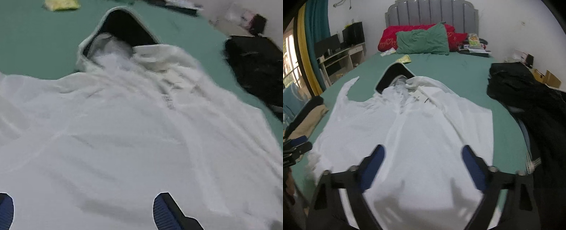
1. Tell me the distance from the camera to the green bed @ (20, 17).
A. 12.4 inches B. 20.8 inches C. 35.0 inches D. 58.9 inches
B
2. What's the distance from my viewpoint to the surface at (252, 150)?
A. 7.8 inches B. 4.2 inches C. 2.3 inches D. 14.3 inches
D
3. Quick sanity check: the surface at (10, 77) more than 20 inches out from the camera?
A. No B. Yes
A
4. Give the 3D distance separating the green bed @ (20, 17) and the surface at (9, 91).
A. 31.8 inches B. 15.2 inches
B
5. Does the surface at (9, 91) sit beyond the 4 inches mark from the camera?
A. Yes B. No
A
6. Compute the depth of the surface at (178, 181) in camera coordinates.
A. 2.9 inches B. 5.5 inches C. 10.2 inches D. 1.6 inches
C
